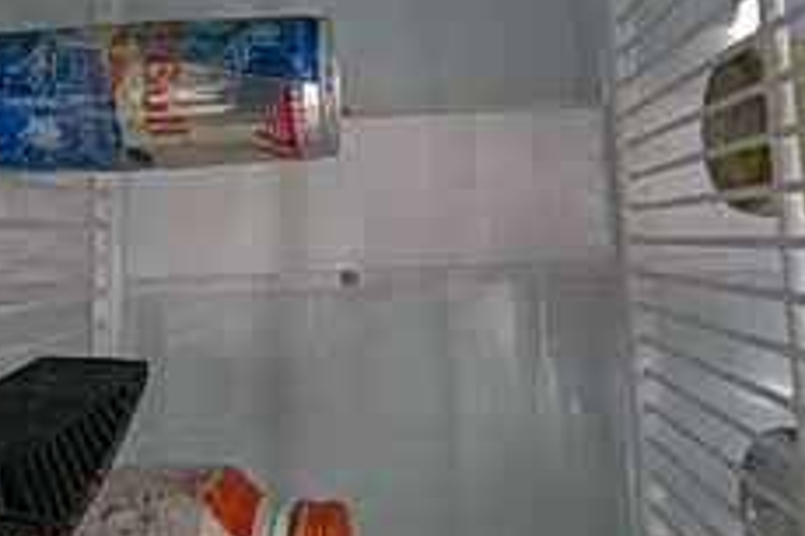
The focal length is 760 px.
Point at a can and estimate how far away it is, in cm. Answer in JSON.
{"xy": [162, 96], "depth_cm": 25.0}
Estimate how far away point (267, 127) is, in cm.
25.6
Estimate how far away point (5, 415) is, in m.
0.139
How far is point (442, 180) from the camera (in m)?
0.412
